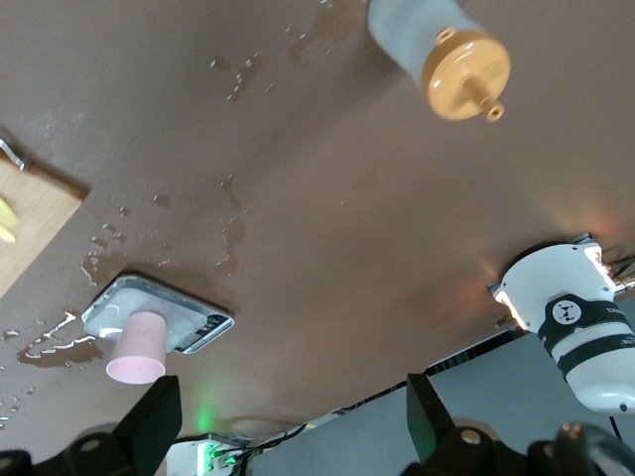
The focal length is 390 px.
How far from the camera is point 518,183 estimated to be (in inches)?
21.01

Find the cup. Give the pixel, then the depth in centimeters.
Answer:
(139, 347), 52.1 centimeters

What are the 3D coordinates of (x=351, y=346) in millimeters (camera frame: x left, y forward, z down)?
(-68, 815, 227)

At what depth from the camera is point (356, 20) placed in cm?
35.9

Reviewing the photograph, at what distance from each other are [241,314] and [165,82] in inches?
16.57

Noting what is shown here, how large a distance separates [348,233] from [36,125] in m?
0.392

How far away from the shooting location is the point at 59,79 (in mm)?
364

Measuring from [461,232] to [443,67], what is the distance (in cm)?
39.1

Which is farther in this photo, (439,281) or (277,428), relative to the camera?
(277,428)

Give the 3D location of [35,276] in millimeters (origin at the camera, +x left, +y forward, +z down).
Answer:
(414, 552, 53)

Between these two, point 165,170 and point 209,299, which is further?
point 209,299

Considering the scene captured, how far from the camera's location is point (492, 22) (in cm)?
37.4

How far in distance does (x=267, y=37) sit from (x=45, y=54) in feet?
0.665

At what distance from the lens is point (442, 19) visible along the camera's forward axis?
10.30 inches

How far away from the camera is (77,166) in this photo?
17.02 inches

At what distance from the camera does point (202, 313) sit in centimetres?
61.4

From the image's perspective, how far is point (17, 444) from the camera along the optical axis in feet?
3.241

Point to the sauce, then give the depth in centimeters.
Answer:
(436,42), 25.0 centimeters

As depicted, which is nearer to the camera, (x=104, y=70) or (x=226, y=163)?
(x=104, y=70)
